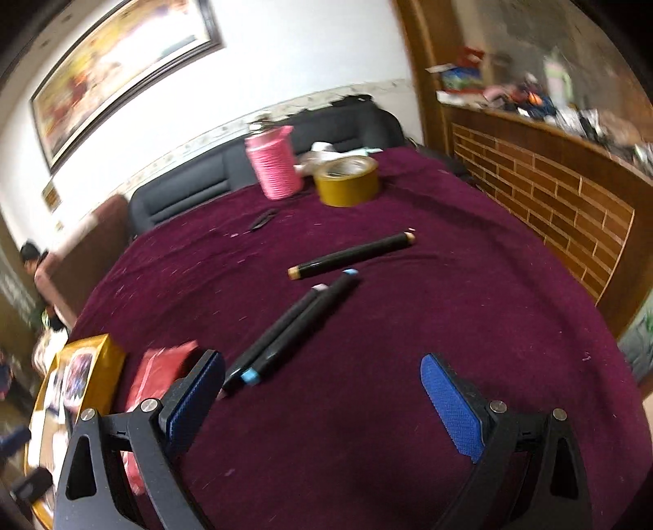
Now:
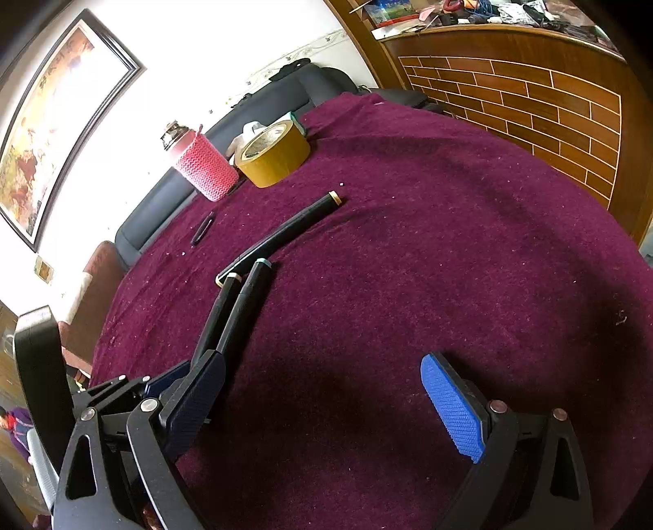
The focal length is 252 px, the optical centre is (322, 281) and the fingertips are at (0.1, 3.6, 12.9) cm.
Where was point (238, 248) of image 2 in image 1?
[308, 249]
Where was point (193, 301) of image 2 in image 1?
[249, 281]
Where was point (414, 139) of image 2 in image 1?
[472, 215]
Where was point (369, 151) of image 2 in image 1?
[435, 211]
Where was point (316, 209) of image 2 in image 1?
[394, 242]
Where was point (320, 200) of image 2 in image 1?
[397, 236]
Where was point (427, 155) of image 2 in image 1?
[480, 229]
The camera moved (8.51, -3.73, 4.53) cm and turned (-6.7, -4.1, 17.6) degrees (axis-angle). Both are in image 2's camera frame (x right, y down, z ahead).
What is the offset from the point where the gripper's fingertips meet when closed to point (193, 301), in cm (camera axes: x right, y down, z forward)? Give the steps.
Same point in image 1: (249, 281)
Lens distortion: too large to triangulate
Estimated depth ≈ 27.2 cm
Right of the camera ≈ -15.5 cm
Down from the camera ≈ 2.5 cm
Offset = (right, down, depth) - fingertips = (-15.5, 2.5, 27.2) - (0.1, 3.6, 12.9) = (-15.6, -1.1, 14.3) cm
Would closing now pinch that exact spot? no
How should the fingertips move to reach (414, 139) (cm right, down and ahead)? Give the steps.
Same point in image 1: (472, 215)
Lens distortion: too large to triangulate
Estimated depth ≈ 21.3 cm
Right of the camera ≈ 9.3 cm
Down from the camera ≈ -14.5 cm
Offset = (right, down, depth) - fingertips = (9.3, -14.5, 21.3) - (0.1, 3.6, 12.9) = (9.2, -18.1, 8.4) cm
Would closing now pinch that exact spot? no
